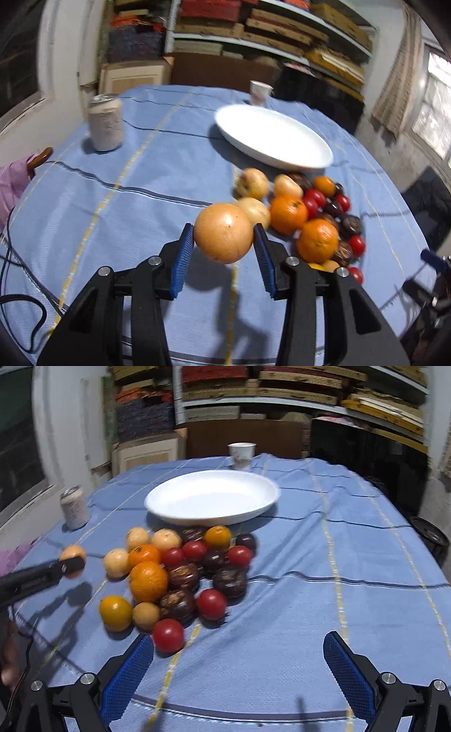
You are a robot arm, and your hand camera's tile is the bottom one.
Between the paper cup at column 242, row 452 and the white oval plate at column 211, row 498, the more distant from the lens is the paper cup.
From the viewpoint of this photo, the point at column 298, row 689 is 13 cm away.
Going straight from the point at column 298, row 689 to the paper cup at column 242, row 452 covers 60 cm.
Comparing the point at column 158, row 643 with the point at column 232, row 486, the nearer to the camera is the point at column 158, row 643.
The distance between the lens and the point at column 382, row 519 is 36 cm.
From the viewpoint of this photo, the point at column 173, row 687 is 14 cm away.
